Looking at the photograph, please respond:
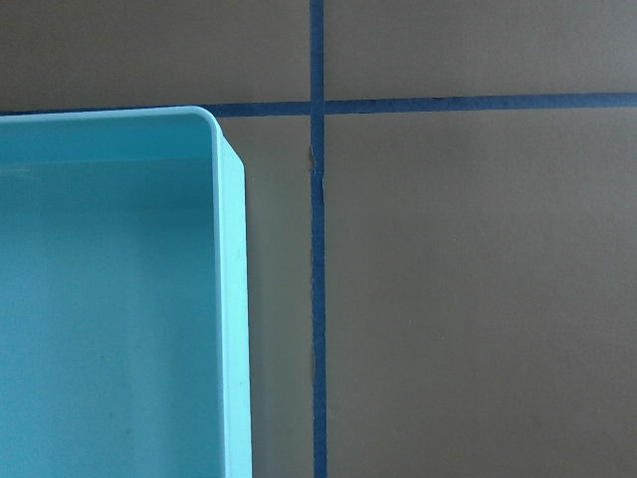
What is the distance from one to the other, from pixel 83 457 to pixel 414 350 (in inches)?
10.72

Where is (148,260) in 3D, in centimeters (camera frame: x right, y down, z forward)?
(-13.1, 1.8, 35.4)

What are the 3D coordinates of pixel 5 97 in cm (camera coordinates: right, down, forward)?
(-24.7, -11.0, 36.0)

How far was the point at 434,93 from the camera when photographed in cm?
34.2

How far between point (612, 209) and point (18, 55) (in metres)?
0.467

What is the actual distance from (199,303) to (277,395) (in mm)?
93

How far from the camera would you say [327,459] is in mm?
351

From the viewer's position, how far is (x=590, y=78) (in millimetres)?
335

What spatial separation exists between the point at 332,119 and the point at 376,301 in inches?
5.53

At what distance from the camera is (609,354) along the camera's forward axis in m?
0.338

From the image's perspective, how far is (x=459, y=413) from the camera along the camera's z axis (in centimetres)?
34.5

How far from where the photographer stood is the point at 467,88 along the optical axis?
1.116ft

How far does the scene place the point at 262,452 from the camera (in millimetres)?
354

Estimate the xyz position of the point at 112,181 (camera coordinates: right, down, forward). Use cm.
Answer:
(-15.9, -4.3, 35.4)

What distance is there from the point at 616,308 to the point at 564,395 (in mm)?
75

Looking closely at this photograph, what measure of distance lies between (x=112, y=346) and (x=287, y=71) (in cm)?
25.0

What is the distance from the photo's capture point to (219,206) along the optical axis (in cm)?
24.8

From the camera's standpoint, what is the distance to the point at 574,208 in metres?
0.338
